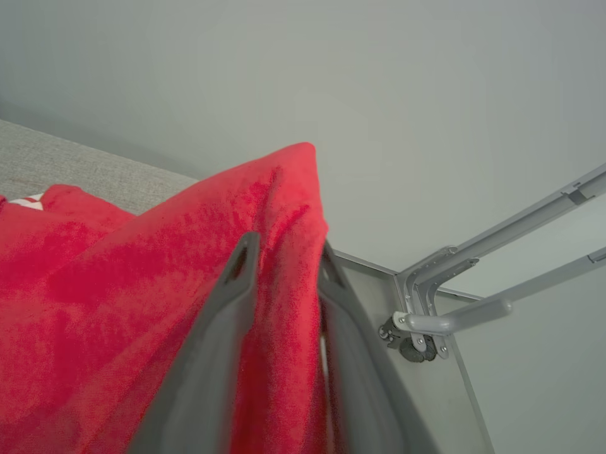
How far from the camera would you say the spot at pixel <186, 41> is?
38.1 cm
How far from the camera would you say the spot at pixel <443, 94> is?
44.6 cm
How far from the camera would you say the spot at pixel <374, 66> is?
43.0 cm
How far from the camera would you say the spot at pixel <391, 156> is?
53.0 cm
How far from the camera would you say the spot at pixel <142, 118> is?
46.2 cm
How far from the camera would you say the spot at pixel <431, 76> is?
43.1 cm
